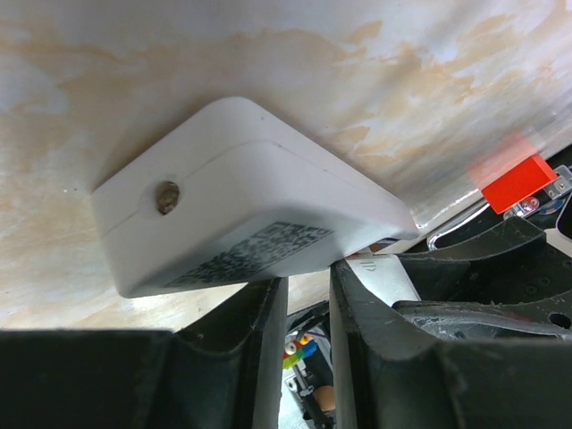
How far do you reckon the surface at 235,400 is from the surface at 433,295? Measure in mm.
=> 147
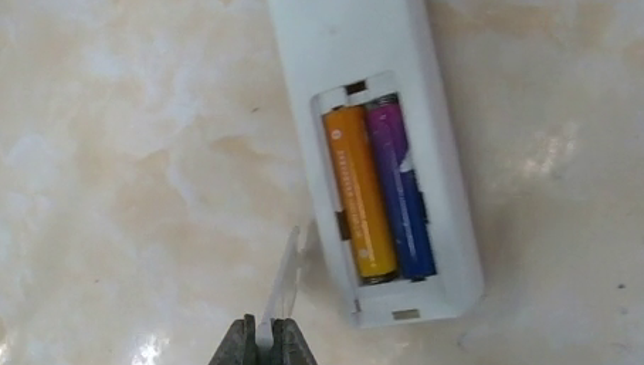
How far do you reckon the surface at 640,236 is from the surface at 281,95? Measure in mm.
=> 103
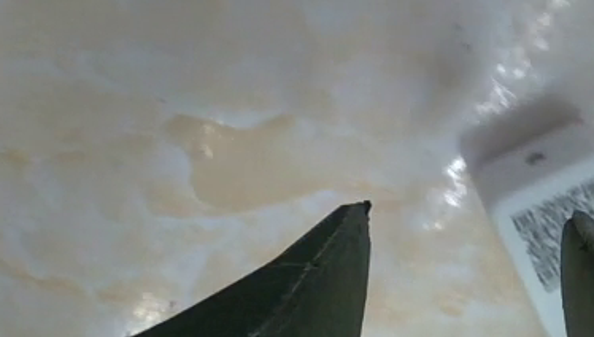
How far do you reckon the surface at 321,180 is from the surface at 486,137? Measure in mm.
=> 46
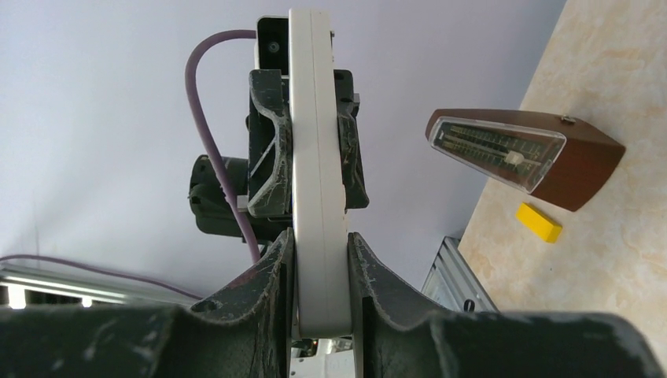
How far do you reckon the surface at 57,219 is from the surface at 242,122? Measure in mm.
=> 442
